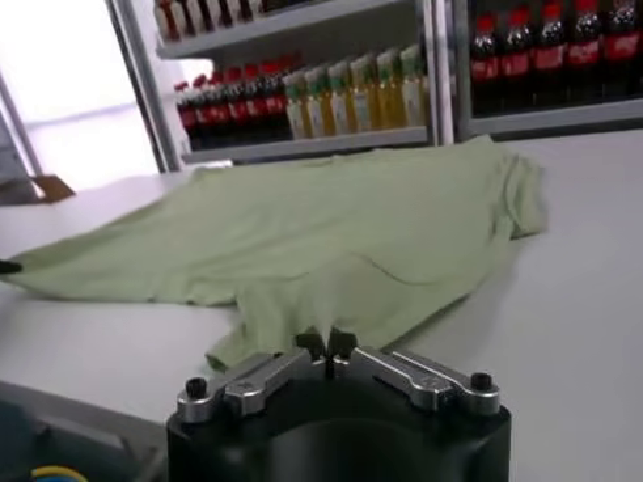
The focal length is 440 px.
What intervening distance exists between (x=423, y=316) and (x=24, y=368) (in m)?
0.297

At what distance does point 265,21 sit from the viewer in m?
1.260

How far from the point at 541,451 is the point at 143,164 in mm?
2724

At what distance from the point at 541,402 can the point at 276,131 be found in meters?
1.298

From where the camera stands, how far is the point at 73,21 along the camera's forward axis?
2351 millimetres

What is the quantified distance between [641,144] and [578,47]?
2.007 ft

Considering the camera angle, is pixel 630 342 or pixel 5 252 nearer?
pixel 630 342

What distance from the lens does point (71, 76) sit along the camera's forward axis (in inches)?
99.20

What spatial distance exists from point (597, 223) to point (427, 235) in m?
0.146

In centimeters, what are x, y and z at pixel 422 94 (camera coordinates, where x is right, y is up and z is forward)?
(27.2, 39.5, 118.2)

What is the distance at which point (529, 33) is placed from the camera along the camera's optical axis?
41.19 inches

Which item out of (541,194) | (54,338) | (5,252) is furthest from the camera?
(5,252)

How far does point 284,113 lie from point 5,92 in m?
2.446

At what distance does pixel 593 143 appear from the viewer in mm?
566

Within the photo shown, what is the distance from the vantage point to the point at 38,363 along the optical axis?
0.325m

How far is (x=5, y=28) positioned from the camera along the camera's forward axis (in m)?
2.554

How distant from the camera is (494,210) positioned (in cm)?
42.7

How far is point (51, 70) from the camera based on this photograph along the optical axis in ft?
8.386

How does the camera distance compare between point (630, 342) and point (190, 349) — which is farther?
point (190, 349)

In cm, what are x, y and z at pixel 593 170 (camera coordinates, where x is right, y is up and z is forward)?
(30.4, 7.8, 48.8)

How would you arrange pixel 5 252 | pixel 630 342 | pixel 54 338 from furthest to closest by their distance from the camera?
pixel 5 252
pixel 54 338
pixel 630 342

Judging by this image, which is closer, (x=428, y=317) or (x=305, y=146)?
(x=428, y=317)

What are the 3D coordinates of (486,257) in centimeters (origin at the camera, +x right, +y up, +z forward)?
(13.2, -1.3, 35.1)
